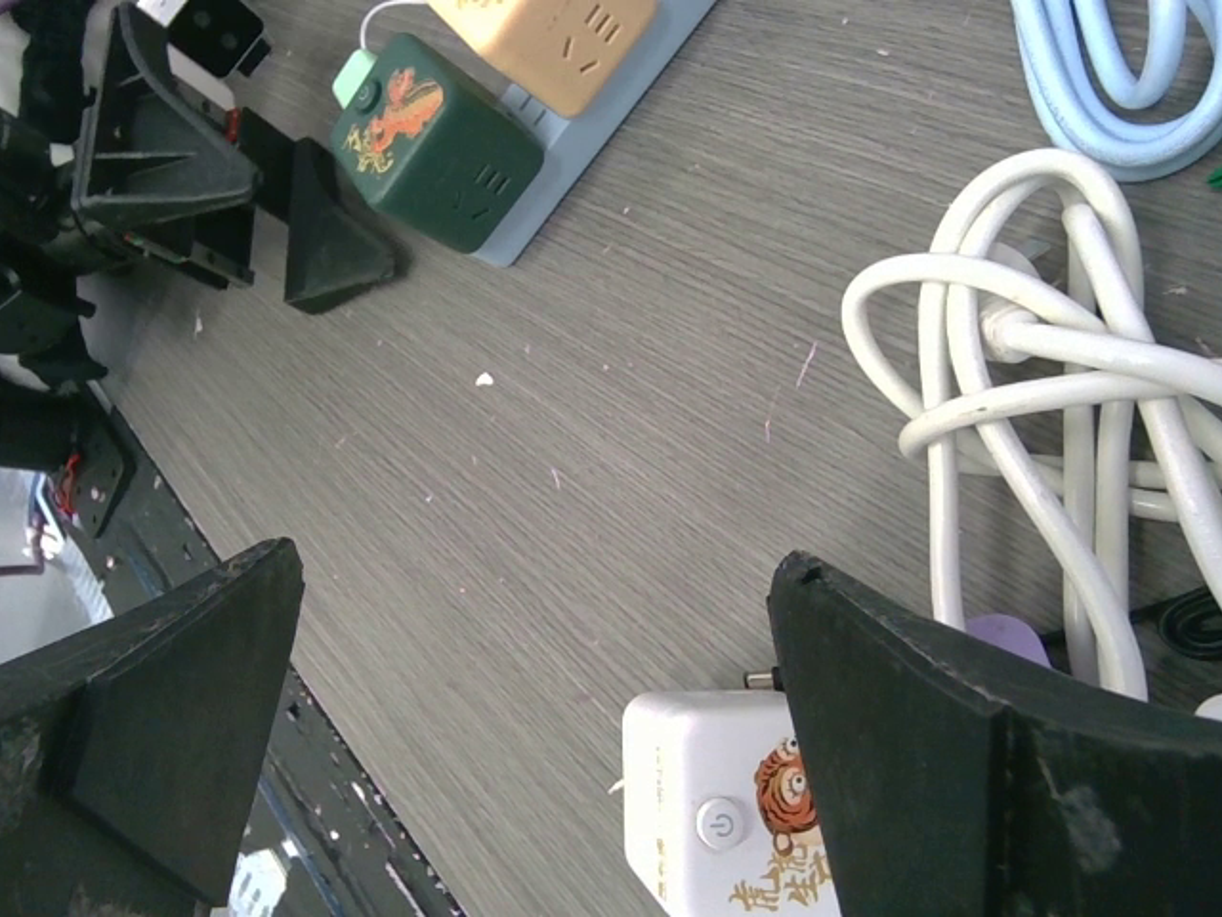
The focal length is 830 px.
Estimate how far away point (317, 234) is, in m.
0.447
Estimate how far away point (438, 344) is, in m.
0.408
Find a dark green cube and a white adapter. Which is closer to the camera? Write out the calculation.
Dark green cube: pixel (436, 153), depth: about 30.7 cm
White adapter: pixel (722, 830), depth: about 21.1 cm
Comparison: 21.1 < 30.7
Closer: white adapter
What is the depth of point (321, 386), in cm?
46.3
